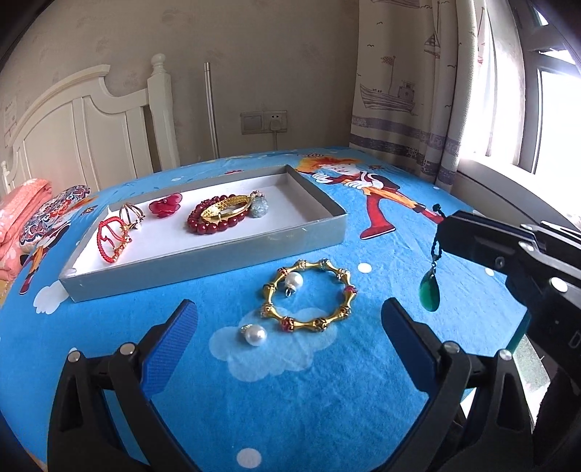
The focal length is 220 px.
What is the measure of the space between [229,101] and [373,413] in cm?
89.5

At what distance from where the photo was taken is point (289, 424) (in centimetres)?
8.6

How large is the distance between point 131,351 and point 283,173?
1.003 ft

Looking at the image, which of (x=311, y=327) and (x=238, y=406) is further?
(x=311, y=327)

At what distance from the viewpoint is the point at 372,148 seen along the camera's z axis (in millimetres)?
550

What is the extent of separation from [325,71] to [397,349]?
0.903 metres

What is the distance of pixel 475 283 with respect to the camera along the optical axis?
154 mm

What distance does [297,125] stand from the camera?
30.71 inches

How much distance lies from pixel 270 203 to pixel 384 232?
0.143 metres

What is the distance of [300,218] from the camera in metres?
0.250

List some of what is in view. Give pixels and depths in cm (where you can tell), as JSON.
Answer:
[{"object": "red cord bracelet", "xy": [113, 239]}, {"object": "red flower", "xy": [165, 206], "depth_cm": 25.8}, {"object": "patterned cushion", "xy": [51, 214]}, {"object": "gold bangle", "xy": [227, 208]}, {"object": "green pendant", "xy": [430, 292]}, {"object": "white headboard", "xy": [80, 119]}]

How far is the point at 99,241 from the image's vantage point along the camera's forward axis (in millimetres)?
167

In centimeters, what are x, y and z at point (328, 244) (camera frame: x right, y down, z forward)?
(3.6, 0.5, 20.7)

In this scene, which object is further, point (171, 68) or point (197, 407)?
point (171, 68)

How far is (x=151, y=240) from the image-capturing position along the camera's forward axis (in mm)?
223

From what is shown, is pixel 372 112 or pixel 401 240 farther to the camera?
pixel 372 112

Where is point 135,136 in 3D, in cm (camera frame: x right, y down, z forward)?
(-60.0, -39.8, 65.2)

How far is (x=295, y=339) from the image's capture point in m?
0.132
